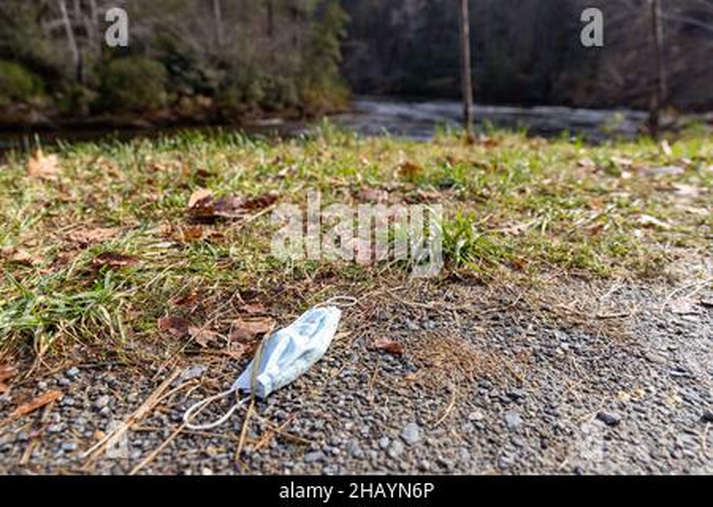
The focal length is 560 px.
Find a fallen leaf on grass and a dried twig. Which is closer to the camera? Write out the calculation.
Fallen leaf on grass: pixel (227, 205), depth ≈ 93.5 cm
Dried twig: pixel (132, 419), depth ≈ 51.4 cm
Compare the depths: 51.4 < 93.5
Closer to the camera: dried twig
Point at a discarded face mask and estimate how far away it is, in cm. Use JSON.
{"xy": [281, 358], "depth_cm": 56.7}
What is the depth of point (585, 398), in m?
0.548
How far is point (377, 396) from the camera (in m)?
0.547
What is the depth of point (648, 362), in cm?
59.6
